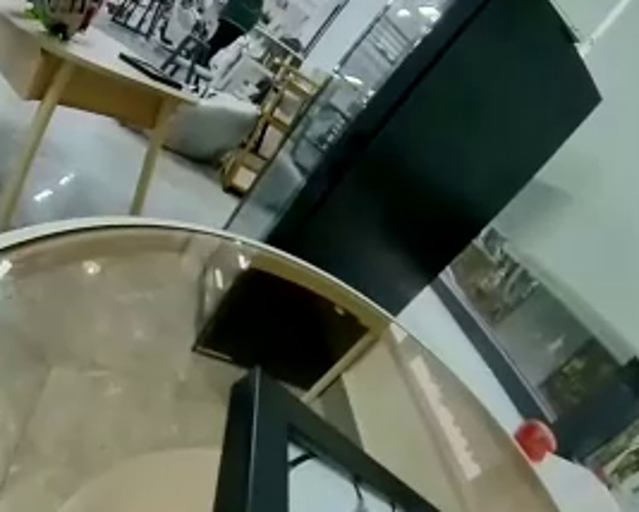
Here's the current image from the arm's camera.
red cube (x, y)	red cube not visible
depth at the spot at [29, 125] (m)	1.218
